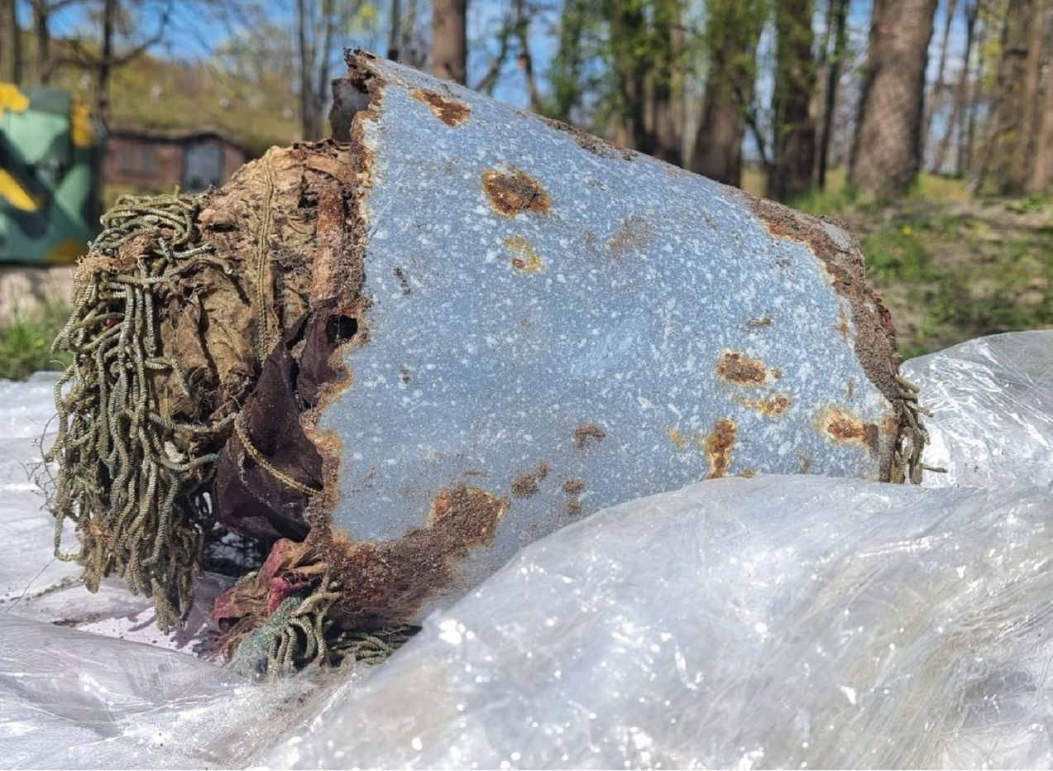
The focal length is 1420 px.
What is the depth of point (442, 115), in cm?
63.1
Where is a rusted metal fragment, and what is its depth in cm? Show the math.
Pixel: (567, 334)
Edge pixels: (361, 326), (891, 351)
Apparent size = sqrt((891 - 361)^2 + (351 - 326)^2) = 531 px
True size: about 22.7 cm
Distance = focal length * true size / apparent size = 1420 * 22.7 / 531 = 60.7 cm
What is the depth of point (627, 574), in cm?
53.7
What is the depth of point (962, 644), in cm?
54.6
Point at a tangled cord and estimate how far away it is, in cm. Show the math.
Pixel: (127, 419)
Edge pixels: (131, 197), (165, 630)
Apparent size = sqrt((165 - 131)^2 + (630 - 197)^2) = 434 px
True size: about 20.1 cm
Distance = focal length * true size / apparent size = 1420 * 20.1 / 434 = 65.8 cm
